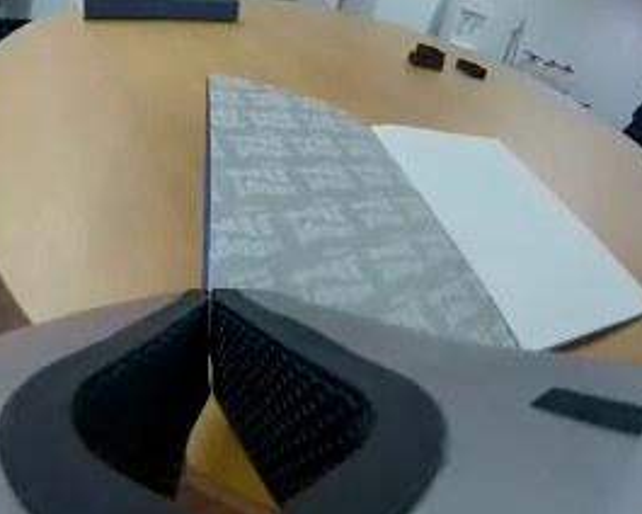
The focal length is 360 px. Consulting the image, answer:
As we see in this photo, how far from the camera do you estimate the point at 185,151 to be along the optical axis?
21.8 centimetres

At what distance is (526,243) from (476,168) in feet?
0.290

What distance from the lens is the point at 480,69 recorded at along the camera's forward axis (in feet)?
1.935

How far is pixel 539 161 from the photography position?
0.382m

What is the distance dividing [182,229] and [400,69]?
456mm

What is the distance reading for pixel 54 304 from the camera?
0.412 feet

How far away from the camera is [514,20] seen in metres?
3.106

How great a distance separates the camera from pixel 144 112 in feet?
0.771

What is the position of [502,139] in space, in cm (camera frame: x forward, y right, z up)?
(39.6, 20.5, 11.5)

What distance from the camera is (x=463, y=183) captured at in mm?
289

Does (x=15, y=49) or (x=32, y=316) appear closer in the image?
(x=32, y=316)

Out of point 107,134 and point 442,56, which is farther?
point 442,56

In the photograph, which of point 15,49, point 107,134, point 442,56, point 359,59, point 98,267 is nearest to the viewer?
point 98,267

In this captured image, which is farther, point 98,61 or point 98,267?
point 98,61

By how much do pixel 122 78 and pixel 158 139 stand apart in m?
0.108

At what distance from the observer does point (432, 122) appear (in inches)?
14.63

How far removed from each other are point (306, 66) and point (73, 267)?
365 mm

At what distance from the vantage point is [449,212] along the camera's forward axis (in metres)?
0.253

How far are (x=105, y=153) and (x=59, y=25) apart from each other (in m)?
0.317

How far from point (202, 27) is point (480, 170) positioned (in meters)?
0.406

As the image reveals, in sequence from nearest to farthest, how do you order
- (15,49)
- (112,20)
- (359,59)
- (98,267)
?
(98,267) < (15,49) < (112,20) < (359,59)

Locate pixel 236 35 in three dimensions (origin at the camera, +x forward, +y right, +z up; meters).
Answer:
(0.442, -0.108, 0.307)

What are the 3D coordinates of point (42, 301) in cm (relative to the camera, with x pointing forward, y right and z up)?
(12.4, -10.5, -2.6)
